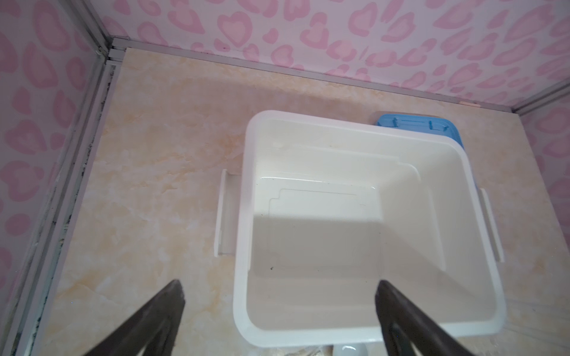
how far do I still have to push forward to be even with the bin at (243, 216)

108 millimetres.

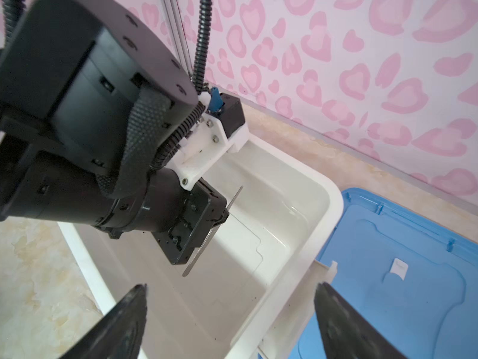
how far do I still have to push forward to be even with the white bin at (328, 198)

120 millimetres.

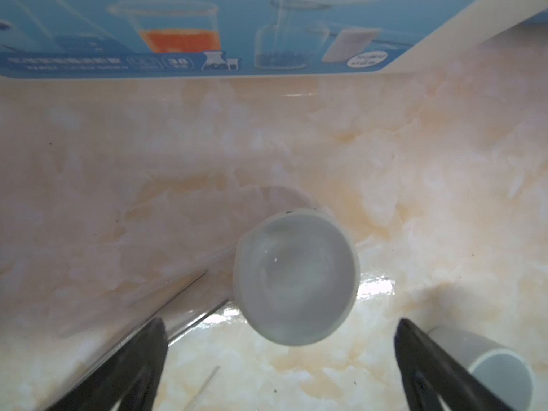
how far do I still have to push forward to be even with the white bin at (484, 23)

48 millimetres.

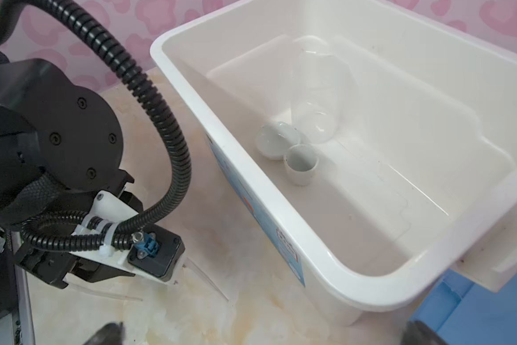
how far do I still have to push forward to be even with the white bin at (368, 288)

43 millimetres.

